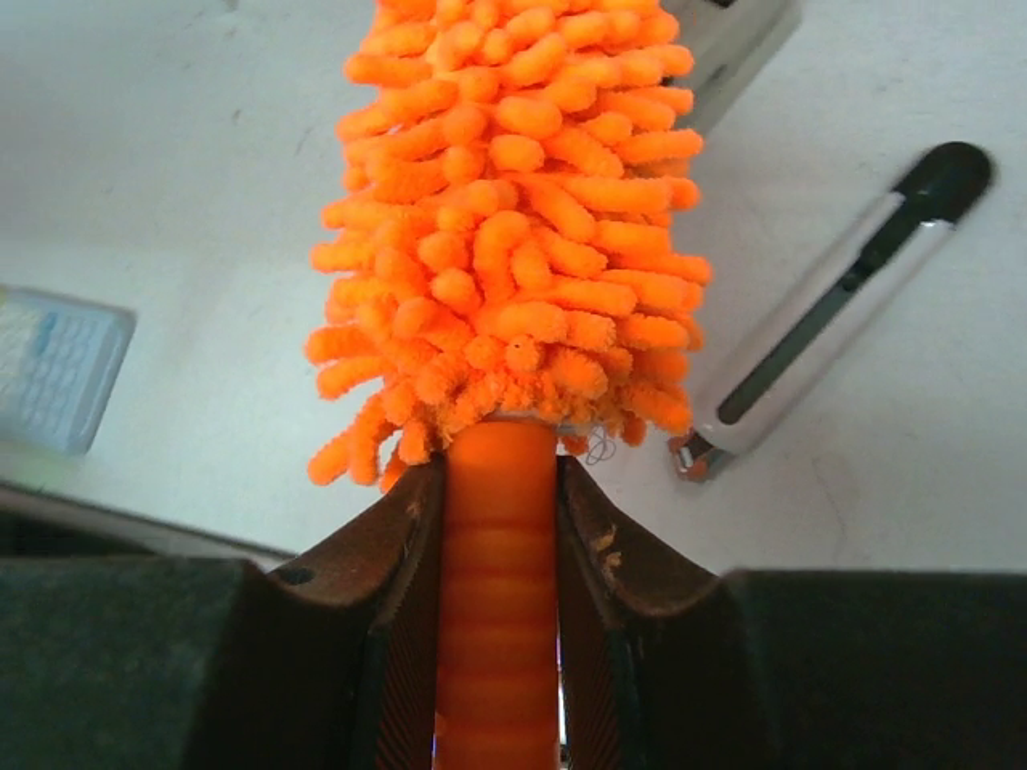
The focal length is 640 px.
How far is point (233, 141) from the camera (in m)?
0.372
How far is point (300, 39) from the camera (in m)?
0.374
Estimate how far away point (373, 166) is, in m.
0.141
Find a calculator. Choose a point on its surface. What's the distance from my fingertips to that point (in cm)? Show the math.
Where the fingertips would meet: pixel (505, 466), depth ~ 14.9 cm
Calculator: pixel (61, 345), depth ~ 35.3 cm
Forward = object depth - fingertip depth = 35.3 - 14.9 = 20.4 cm
Right of the fingertips ~ -25.1 cm
Down from the fingertips ~ -4.3 cm
Distance = sqrt(forward**2 + right**2 + down**2) = sqrt(20.4**2 + (-25.1)**2 + (-4.3)**2) = 32.6 cm
